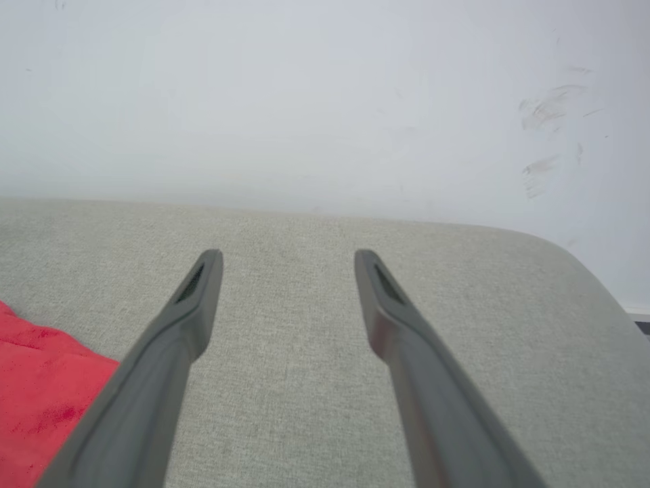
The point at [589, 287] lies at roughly 38.3 cm from the camera.
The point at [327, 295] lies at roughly 31.5 cm from the camera.
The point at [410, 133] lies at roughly 54.4 cm from the camera.
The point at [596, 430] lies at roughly 24.4 cm from the camera.
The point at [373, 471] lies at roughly 20.5 cm from the camera.
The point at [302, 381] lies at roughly 24.3 cm from the camera.
